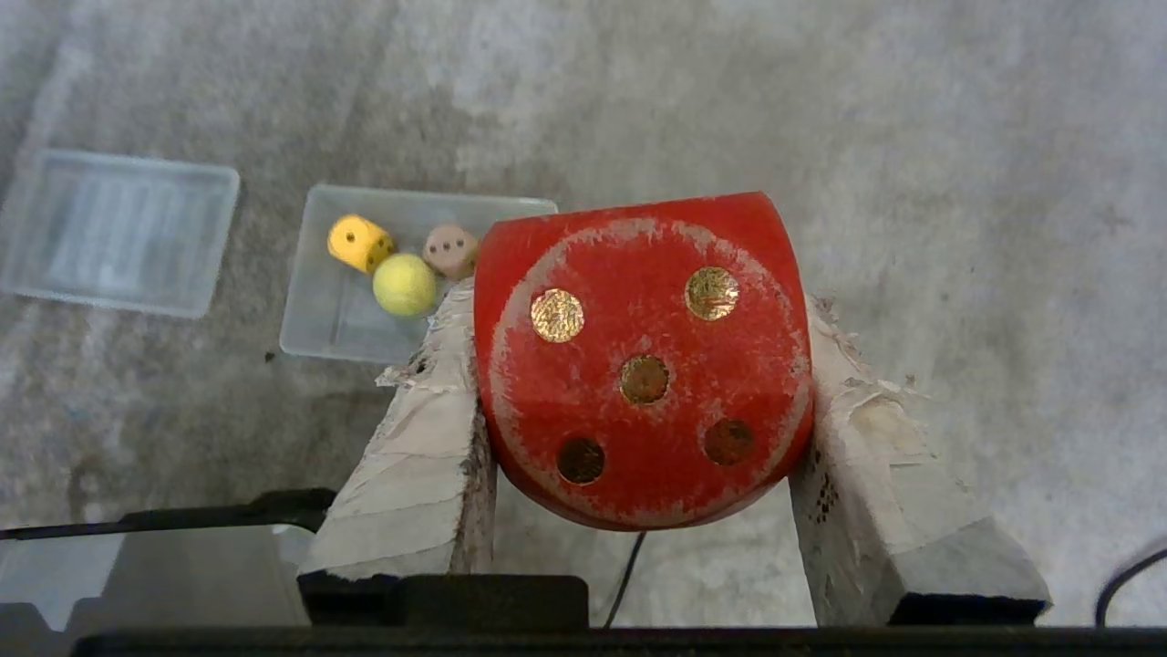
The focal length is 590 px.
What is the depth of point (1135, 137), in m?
0.626
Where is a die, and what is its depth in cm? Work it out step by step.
Position in the image: (451, 245)
Opposite edges: (438, 271), (466, 232)
Size in the image = √((466 - 438)² + (271 - 232)²) = 48 px
Real size ≈ 5.0 cm
Depth = focal length · real size / size in the image = 590 · 5.0 / 48 = 61.5 cm
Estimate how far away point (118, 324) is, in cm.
68.7
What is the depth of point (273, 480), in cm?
63.8
